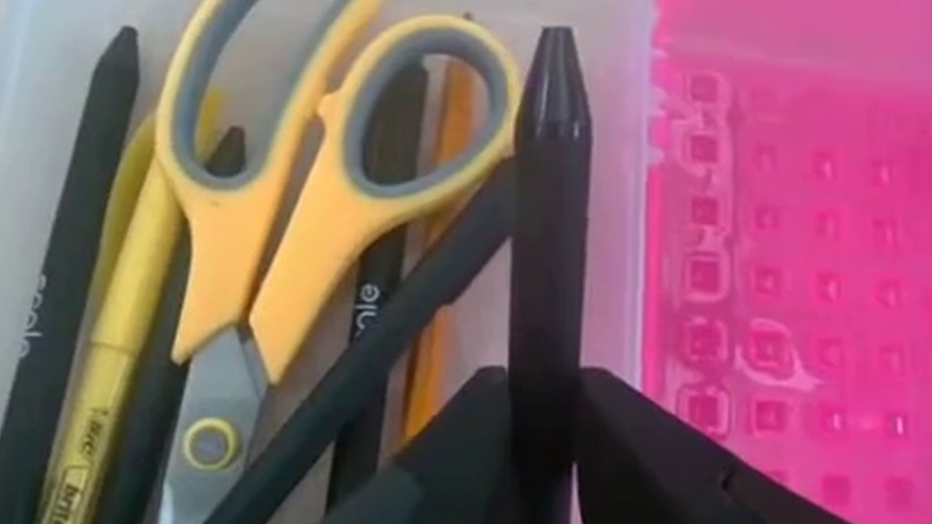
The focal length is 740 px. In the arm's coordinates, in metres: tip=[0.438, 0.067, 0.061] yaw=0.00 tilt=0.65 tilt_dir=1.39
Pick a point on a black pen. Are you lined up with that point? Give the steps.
Black pen: at (545, 232)
Going straight down, the gripper lands at: (541, 422)
Error right in the picture ≈ -0.005 m
Error up in the picture ≈ 0.020 m
Picture right, in the arm's axes = (cos(yaw), sin(yaw)) = (cos(0.00), sin(0.00)) = (1.000, 0.000)
Picture up, in the arm's axes = (-sin(yaw), cos(yaw)) = (0.000, 1.000)
Move = error right × picture right + error up × picture up = -0.005 × (1.000, 0.000) + 0.020 × (0.000, 1.000) = (-0.005, 0.020) m
Target = tip + move = (0.438, 0.067) + (-0.005, 0.020) = (0.433, 0.087) m
Length of the move = √((-0.005)² + 0.020²) = 0.021 m
Lined up (within 0.02 m)? 0.021 ≥ 0.02, so no
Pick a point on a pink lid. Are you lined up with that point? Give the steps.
Pink lid: at (880, 257)
Going straight down, the gripper lands at: (541, 422)
Error right in the picture ≈ 0.107 m
Error up in the picture ≈ 0.051 m
Picture right, in the arm's axes = (cos(yaw), sin(yaw)) = (cos(0.00), sin(0.00)) = (1.000, 0.000)
Picture up, in the arm's axes = (-sin(yaw), cos(yaw)) = (0.000, 1.000)
Move = error right × picture right + error up × picture up = 0.107 × (1.000, 0.000) + 0.051 × (0.000, 1.000) = (0.107, 0.051) m
Target = tip + move = (0.438, 0.067) + (0.107, 0.051) = (0.545, 0.118) m
Length of the move = √(0.107² + 0.051²) = 0.119 m
Lined up (within 0.02 m)? 0.119 ≥ 0.02, so no
